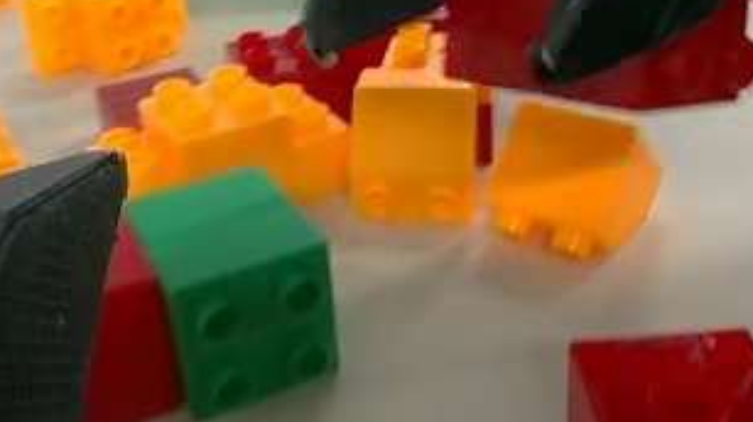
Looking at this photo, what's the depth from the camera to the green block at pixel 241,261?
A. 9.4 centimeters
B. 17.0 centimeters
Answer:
B.
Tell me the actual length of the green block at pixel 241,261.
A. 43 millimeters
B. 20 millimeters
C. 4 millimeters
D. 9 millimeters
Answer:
A.
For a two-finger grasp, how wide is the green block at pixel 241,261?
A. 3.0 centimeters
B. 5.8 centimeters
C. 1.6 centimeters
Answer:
A.
